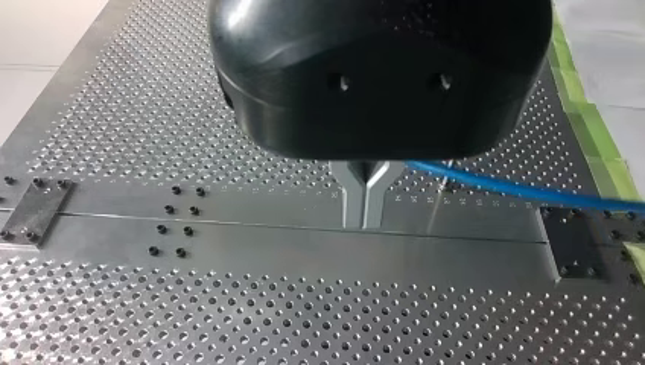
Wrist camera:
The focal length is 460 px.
1. distance camera the spot at pixel (624,25)
(in centimeters) Tell me briefly.
Roughly 87.7 centimetres from the viewpoint.
2. Could you estimate how far the spot at pixel (417,336) is from the camera (centimeters)? Tell me briefly.
That's 46.1 centimetres.
3. distance from camera to the spot at pixel (514,306) (centimeters)? Tell me briefly.
It's roughly 48.4 centimetres from the lens.
4. How far off is the spot at pixel (432,234) from whoever took this picture (centimeters)? Tell me briefly.
Depth: 54.2 centimetres.
5. Can you tell how far the spot at pixel (19,149) is from the camera (centimeters)? Tell me briefly.
Roughly 62.0 centimetres.
6. Tell me the distance between the camera and the spot at pixel (539,326). (in centimeters) Tell me briefly.
About 47.0 centimetres from the camera.
